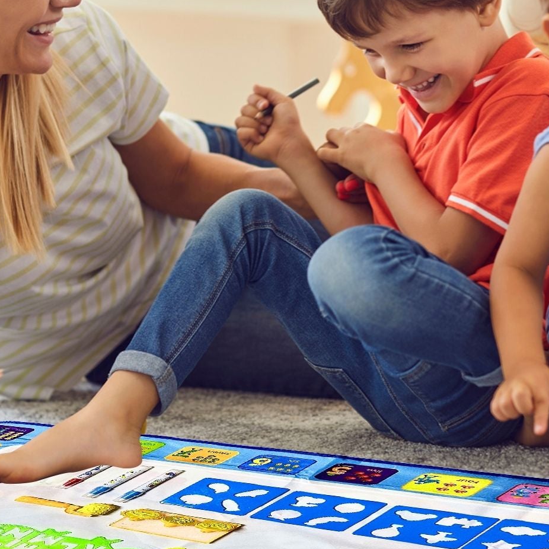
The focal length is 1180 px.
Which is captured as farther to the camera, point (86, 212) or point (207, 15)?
point (207, 15)

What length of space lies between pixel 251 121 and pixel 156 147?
224 mm

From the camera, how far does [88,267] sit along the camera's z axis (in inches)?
52.2

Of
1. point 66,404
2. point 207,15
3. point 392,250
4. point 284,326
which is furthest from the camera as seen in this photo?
point 207,15

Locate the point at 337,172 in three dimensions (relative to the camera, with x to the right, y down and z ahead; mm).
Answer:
(64, -103, 1184)

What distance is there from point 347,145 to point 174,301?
0.22 meters

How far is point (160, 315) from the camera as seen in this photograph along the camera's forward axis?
1090 mm

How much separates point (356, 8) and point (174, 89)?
2022mm

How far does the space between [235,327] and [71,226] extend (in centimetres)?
25

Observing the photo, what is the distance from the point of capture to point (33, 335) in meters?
1.33

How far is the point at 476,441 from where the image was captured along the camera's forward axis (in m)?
1.12

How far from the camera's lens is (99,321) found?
1362 mm

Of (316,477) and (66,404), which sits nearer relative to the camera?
(316,477)

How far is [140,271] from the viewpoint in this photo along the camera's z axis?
1.39m

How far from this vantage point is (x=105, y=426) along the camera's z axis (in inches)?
40.4

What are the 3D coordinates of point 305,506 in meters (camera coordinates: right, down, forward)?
(0.02, 0.18, 0.95)

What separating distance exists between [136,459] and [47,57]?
39 centimetres

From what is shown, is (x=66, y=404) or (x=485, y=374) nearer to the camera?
(x=485, y=374)

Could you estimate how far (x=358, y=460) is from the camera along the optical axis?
1.07 meters

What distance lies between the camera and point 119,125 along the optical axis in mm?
1336

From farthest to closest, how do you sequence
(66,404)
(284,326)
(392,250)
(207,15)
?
(207,15) > (66,404) > (284,326) > (392,250)

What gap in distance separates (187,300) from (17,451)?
0.69ft

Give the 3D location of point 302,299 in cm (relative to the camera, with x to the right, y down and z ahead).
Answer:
(3, 2, 112)
